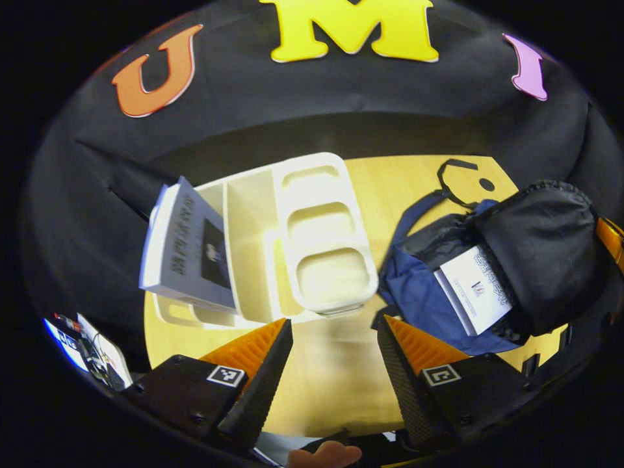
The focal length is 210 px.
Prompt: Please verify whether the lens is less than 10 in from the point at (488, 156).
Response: no

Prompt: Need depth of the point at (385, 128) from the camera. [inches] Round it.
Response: 16 in

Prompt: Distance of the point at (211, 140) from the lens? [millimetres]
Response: 405 mm

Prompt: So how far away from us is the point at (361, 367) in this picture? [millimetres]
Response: 258 mm

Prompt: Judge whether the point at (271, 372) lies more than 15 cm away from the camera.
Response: no

